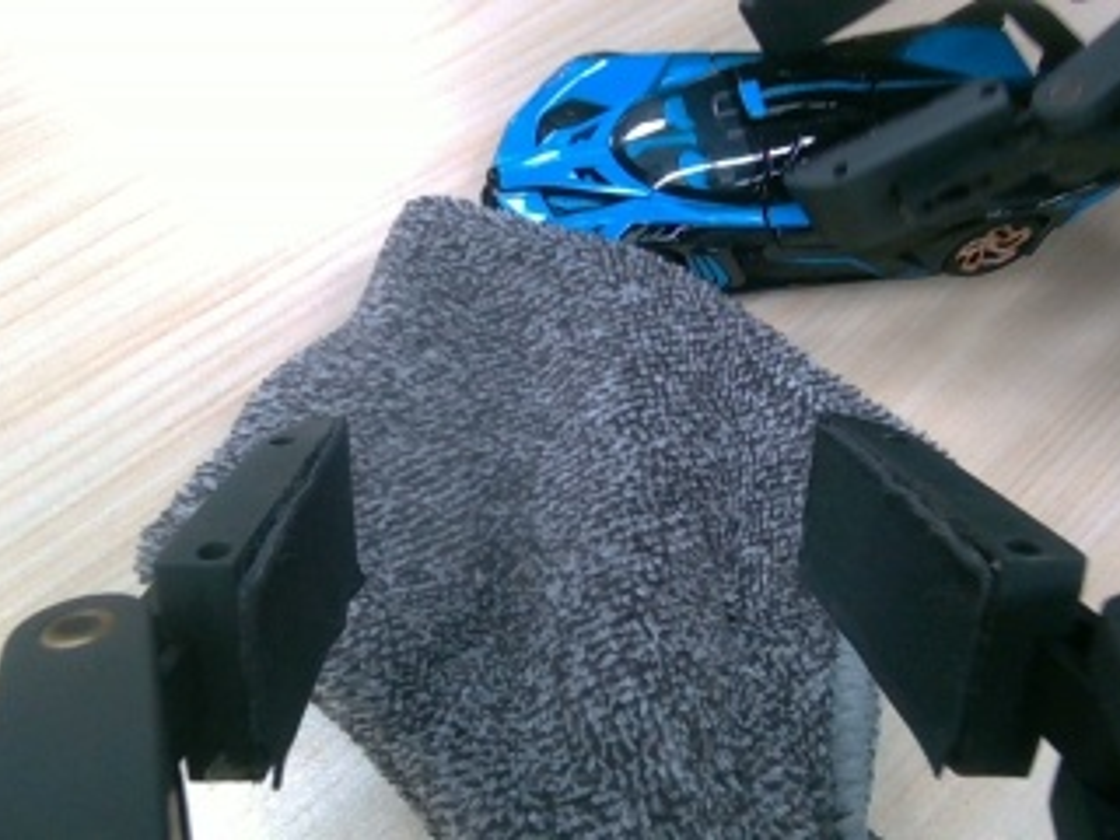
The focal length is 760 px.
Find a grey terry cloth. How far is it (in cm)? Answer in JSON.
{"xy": [596, 684], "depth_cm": 10.7}
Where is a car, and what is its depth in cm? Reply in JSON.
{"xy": [652, 148], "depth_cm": 18.4}
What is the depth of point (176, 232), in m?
0.205
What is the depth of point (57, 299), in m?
0.196
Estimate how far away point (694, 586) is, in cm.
12.0
